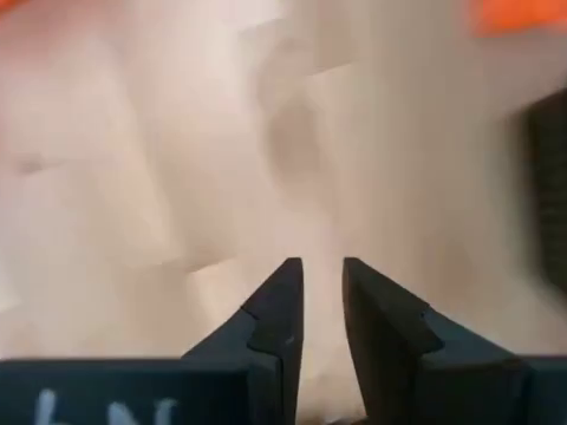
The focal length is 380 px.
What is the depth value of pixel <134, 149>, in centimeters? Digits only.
31.1

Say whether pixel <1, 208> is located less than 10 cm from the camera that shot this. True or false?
false

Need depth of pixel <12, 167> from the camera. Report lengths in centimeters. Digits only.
30.3

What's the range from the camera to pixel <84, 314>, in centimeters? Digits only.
32.8

